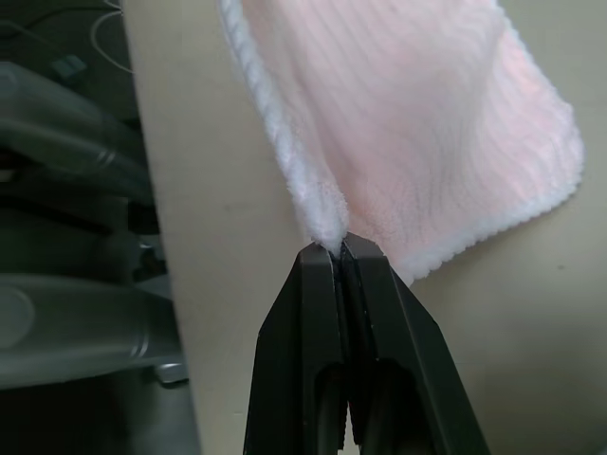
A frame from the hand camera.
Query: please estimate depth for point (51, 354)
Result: 0.338 metres
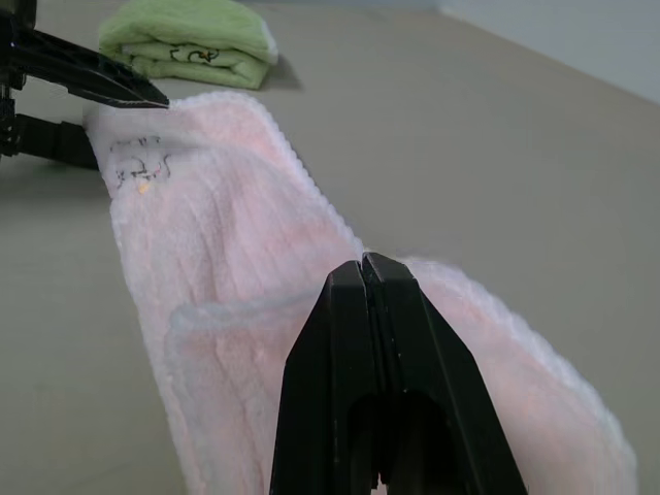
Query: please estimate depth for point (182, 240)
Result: 0.190 metres
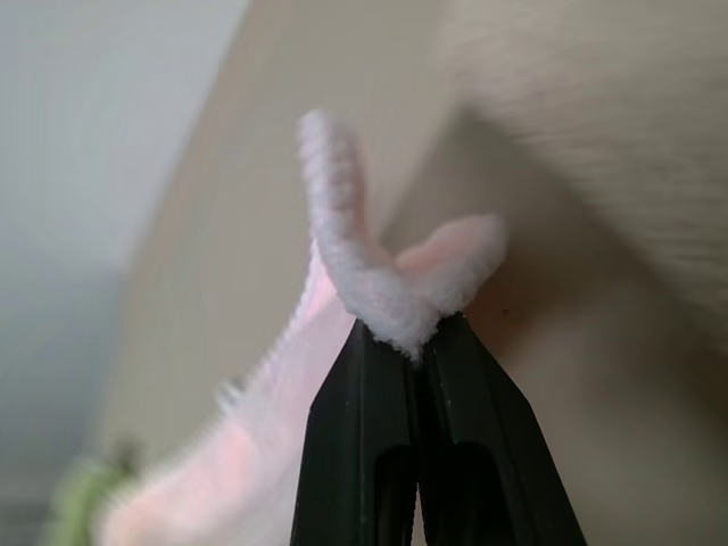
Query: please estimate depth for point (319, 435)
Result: 0.062 metres
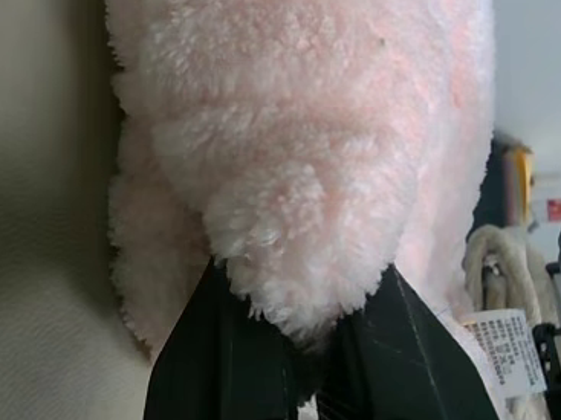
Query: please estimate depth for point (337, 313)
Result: 0.067 metres
